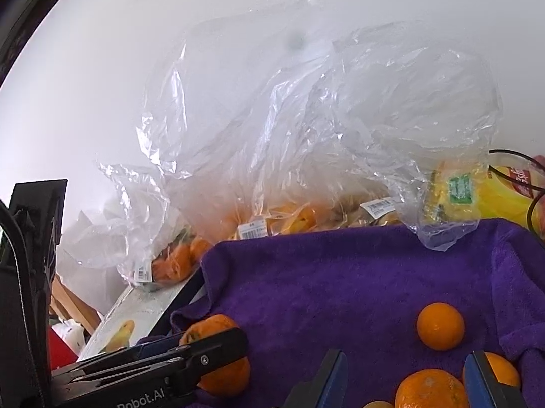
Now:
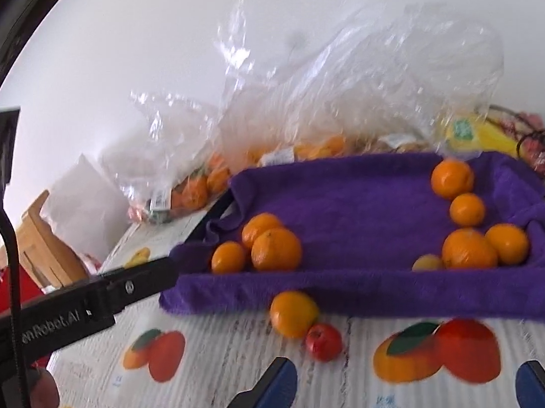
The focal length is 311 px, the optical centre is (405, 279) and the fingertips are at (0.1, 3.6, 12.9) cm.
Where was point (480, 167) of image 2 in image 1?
[479, 243]
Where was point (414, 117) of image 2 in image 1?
[393, 181]
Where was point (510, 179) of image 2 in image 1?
[512, 270]
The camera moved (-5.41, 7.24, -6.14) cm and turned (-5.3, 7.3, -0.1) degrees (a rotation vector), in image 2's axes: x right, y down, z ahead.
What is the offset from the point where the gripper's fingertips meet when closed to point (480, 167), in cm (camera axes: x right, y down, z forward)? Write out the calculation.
In image 1: (479, 243)
Lens distortion: too large to triangulate
Estimated depth ~ 32.5 cm
Right of the camera ~ 8.4 cm
Down from the camera ~ -12.6 cm
Offset = (right, down, depth) - fingertips = (8.4, -12.6, 32.5) - (0.1, 3.6, 12.9) = (8.3, -16.2, 19.6) cm
Would the fingertips close on that exact spot? no
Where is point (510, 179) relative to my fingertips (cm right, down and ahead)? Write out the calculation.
In image 1: (512, 270)
Lens distortion: too large to triangulate
Estimated depth ~ 28.2 cm
Right of the camera ~ 10.3 cm
Down from the camera ~ -9.9 cm
Offset = (right, down, depth) - fingertips = (10.3, -9.9, 28.2) - (0.1, 3.6, 12.9) = (10.2, -13.5, 15.3) cm
Would the fingertips close on that exact spot? no
